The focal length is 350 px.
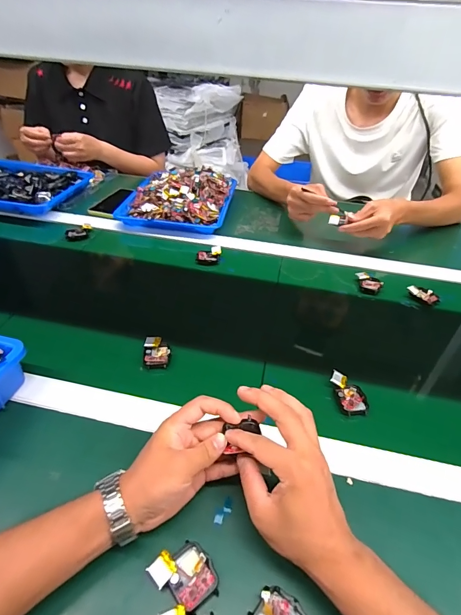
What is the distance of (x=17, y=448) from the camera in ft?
1.32

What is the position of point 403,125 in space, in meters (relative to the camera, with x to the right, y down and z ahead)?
(0.426, -0.449, 0.845)

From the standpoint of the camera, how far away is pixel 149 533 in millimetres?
337

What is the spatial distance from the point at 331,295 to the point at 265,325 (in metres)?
0.26

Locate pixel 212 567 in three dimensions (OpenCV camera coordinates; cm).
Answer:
(-1.6, 23.1, 32.0)

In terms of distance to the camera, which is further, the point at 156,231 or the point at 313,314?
the point at 313,314

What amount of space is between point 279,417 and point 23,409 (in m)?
0.32

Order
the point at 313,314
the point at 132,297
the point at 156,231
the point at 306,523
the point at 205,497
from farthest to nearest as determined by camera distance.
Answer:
the point at 132,297 > the point at 313,314 > the point at 156,231 > the point at 205,497 > the point at 306,523

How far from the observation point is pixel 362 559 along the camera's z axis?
277mm

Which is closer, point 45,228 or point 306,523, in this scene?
point 306,523

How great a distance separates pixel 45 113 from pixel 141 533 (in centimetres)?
114.2

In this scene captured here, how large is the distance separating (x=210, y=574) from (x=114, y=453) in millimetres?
166

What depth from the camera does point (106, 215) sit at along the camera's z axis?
31.23 inches

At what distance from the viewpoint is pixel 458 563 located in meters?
0.33

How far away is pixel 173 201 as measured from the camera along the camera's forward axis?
0.82 meters

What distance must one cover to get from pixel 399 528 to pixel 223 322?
1.02 metres

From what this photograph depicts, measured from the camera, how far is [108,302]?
1.31 metres

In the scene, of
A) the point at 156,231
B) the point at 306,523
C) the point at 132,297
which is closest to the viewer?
the point at 306,523

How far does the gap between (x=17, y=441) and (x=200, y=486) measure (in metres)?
0.22

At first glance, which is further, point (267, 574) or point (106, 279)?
point (106, 279)

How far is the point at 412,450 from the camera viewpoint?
705 millimetres

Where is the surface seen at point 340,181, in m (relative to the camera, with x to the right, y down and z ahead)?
(0.310, -0.359, 0.977)

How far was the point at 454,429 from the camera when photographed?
63.7 centimetres
